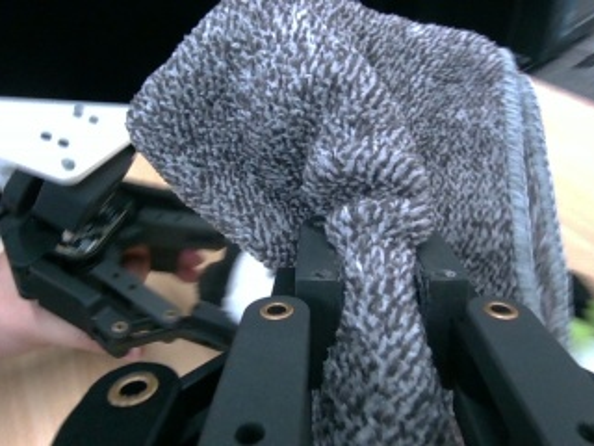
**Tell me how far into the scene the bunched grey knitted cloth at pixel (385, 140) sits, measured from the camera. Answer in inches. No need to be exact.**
3 inches

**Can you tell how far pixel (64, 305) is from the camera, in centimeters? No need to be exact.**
19 centimeters

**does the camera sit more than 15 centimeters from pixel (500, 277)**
No

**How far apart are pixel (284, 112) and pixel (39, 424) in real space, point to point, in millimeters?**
309 millimeters

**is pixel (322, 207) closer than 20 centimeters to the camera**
Yes

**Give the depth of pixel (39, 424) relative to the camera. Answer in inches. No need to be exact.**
11 inches

